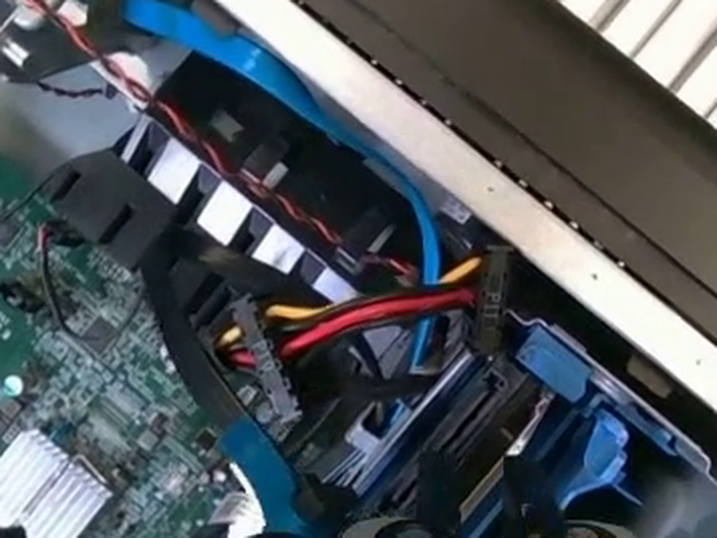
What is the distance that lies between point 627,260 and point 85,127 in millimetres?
256

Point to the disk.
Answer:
(577, 416)

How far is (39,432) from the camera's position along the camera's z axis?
0.33 metres

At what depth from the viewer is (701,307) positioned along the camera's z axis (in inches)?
6.33

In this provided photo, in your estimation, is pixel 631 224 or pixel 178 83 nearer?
pixel 631 224

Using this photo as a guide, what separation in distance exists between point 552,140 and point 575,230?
0.064ft

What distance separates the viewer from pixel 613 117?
0.16m

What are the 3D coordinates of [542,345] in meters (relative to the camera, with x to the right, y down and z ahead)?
(0.042, 0.017, 0.177)

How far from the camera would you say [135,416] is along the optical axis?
13.19 inches

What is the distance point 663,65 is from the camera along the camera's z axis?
0.33 m

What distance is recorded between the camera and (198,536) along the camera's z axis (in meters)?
0.28

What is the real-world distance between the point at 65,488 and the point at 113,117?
0.502ft

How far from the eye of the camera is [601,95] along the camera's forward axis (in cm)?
16.3

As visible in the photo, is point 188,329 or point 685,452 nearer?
point 188,329

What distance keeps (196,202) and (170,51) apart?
47 mm

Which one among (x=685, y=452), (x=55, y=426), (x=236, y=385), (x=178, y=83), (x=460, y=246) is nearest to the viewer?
(x=236, y=385)

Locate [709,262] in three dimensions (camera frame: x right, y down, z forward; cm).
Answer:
(7.3, -0.1, 15.9)

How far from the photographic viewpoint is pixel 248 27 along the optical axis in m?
0.17
